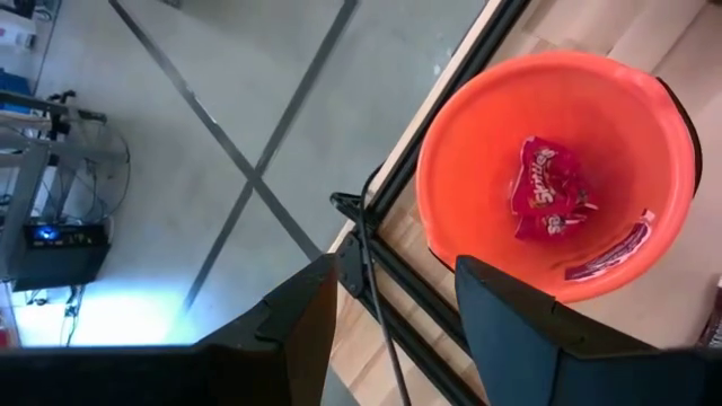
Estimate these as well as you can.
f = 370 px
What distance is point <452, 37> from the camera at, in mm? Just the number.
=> 1295
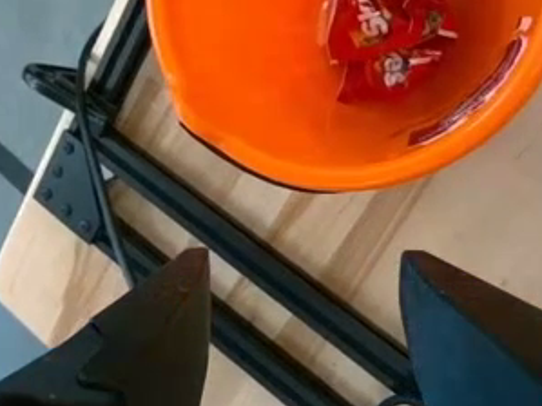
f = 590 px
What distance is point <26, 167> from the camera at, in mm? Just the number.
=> 1526
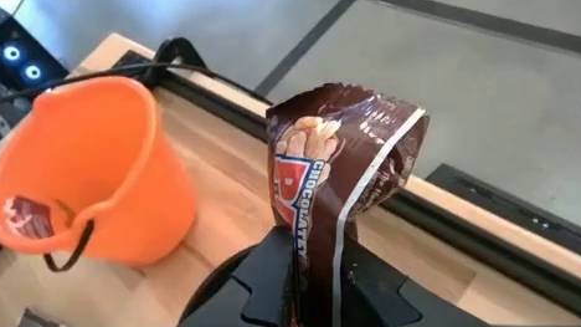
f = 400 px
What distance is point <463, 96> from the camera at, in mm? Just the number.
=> 1388
